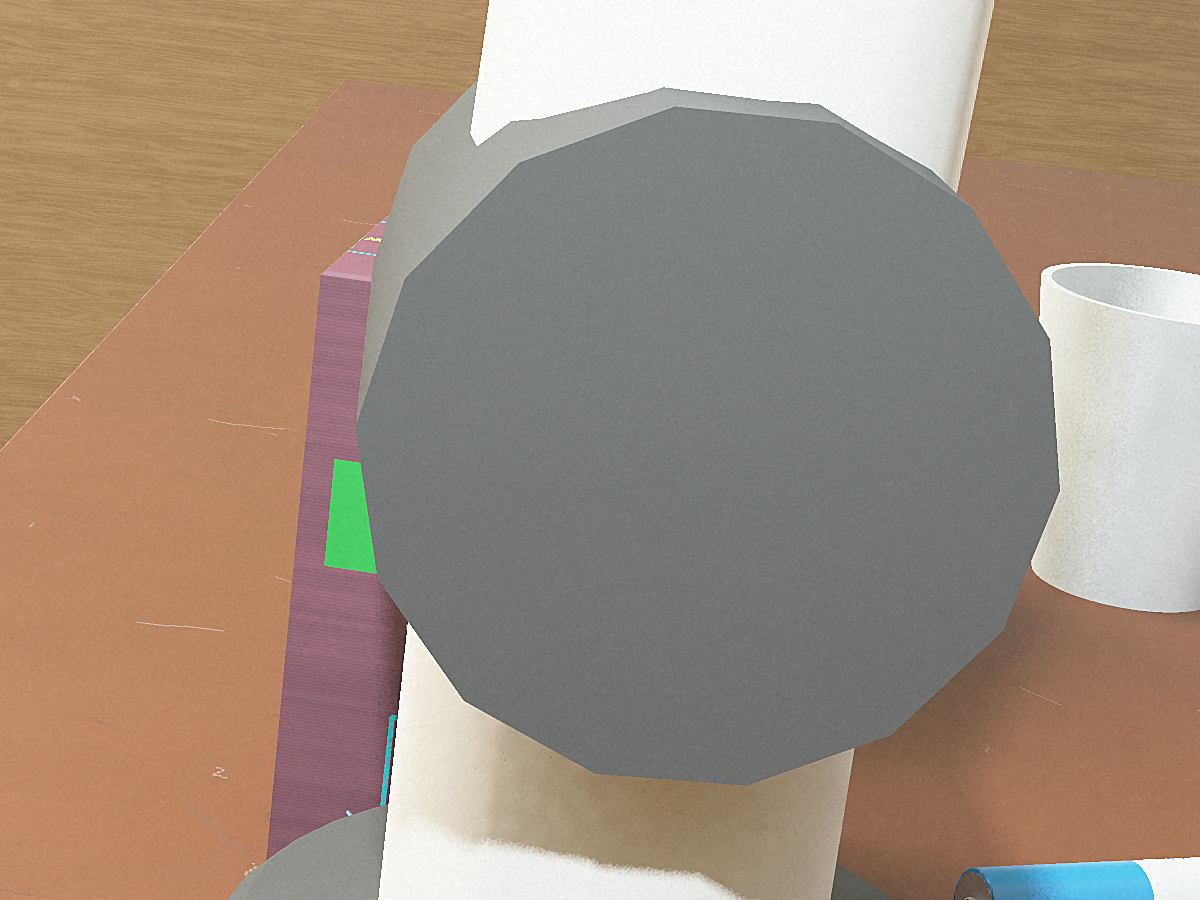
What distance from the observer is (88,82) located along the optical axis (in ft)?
10.83

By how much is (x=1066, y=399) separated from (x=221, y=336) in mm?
337

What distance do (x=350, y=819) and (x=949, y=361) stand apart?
0.554ft

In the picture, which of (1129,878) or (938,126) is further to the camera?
(1129,878)

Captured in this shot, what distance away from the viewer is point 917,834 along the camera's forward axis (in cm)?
58.0

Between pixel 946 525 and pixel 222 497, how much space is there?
0.43 meters

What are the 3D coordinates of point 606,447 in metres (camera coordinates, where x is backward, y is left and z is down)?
(-0.353, -0.001, 0.000)

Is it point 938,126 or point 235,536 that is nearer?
point 938,126

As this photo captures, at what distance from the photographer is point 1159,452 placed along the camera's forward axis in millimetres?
739

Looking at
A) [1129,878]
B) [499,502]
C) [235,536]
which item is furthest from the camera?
[235,536]

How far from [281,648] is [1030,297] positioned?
2.079 ft

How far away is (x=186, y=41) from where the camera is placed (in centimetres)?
330.1

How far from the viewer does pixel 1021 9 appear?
3.41m

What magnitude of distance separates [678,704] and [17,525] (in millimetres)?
387

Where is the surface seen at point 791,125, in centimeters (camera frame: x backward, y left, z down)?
(-34.2, -2.6, -4.4)

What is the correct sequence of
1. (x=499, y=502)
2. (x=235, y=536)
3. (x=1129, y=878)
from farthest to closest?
(x=235, y=536) > (x=1129, y=878) > (x=499, y=502)

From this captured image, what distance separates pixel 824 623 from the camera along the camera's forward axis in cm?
36.3

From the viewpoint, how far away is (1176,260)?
134.1cm

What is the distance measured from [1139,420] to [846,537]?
397 mm

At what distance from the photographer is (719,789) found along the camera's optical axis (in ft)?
1.27

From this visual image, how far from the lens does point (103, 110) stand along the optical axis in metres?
3.31

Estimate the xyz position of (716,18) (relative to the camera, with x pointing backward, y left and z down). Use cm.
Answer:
(-35.5, -1.6, -6.0)
